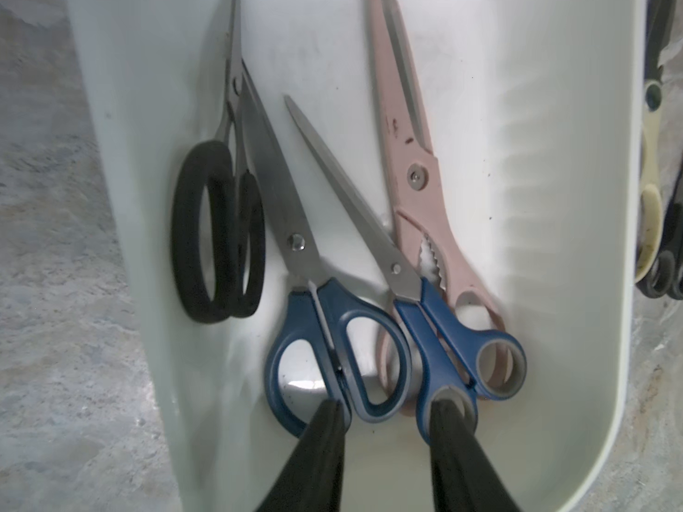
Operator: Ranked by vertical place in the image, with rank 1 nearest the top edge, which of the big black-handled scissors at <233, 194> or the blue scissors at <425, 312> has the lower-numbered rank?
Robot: the big black-handled scissors
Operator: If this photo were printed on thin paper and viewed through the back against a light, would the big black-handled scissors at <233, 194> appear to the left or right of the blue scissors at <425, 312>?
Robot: right
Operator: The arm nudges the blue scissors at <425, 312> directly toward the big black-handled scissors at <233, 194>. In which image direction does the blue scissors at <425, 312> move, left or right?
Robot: left
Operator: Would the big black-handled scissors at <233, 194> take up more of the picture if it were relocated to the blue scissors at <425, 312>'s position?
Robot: no
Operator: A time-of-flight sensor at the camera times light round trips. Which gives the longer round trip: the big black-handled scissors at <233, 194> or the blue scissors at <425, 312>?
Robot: the blue scissors
